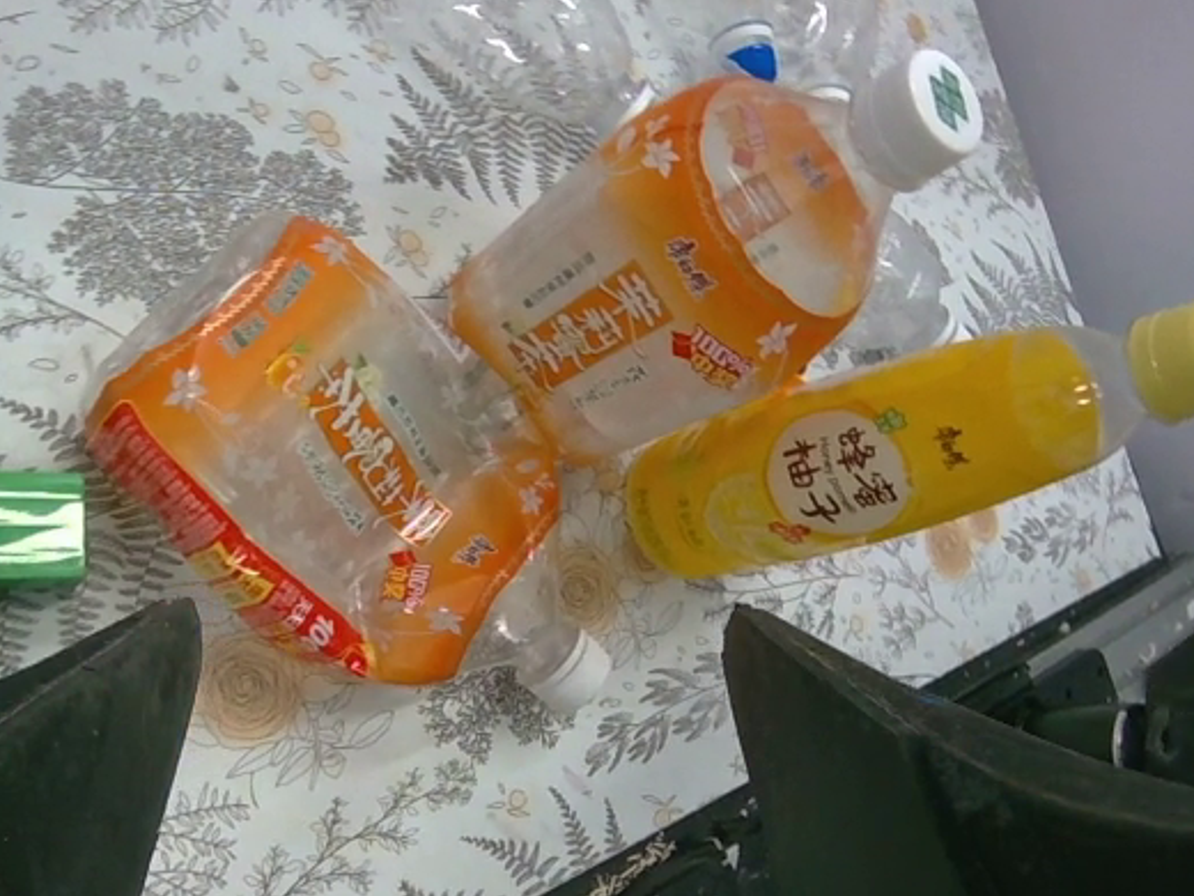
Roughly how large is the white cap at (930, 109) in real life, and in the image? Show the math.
Actual size ≈ 3.4 cm
Edge pixels: (861, 155), (970, 83)
Size in pixels = sqrt((970 - 861)^2 + (155 - 83)^2) = 131 px
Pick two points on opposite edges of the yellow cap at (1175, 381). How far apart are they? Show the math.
Actual size ≈ 3.0 cm
Edge pixels: (1175, 309), (1175, 423)
Size in pixels = 423 - 309 = 114 px
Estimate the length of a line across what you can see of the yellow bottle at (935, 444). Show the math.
Actual size ≈ 5.4 cm
Edge pixels: (910, 356), (955, 515)
Size in pixels = sqrt((955 - 910)^2 + (515 - 356)^2) = 165 px
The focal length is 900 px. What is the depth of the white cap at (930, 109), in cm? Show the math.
Distance from the camera = focal length * actual size / size in pixels = 900 * 3.4 / 131 = 23.4 cm
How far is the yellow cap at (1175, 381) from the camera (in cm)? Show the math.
Distance from the camera = focal length * actual size / size in pixels = 900 * 3.0 / 114 = 23.7 cm
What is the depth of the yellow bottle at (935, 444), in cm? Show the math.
Distance from the camera = focal length * actual size / size in pixels = 900 * 5.4 / 165 = 29.5 cm
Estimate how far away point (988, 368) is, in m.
0.27
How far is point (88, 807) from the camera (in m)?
0.11
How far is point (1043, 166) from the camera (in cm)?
67.4
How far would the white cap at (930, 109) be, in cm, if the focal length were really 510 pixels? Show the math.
Distance from the camera = focal length * actual size / size in pixels = 510 * 3.4 / 131 = 13.2 cm
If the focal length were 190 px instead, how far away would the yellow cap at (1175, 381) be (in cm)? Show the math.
Distance from the camera = focal length * actual size / size in pixels = 190 * 3.0 / 114 = 5.0 cm
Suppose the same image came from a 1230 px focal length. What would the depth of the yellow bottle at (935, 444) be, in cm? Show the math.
Distance from the camera = focal length * actual size / size in pixels = 1230 * 5.4 / 165 = 40.3 cm
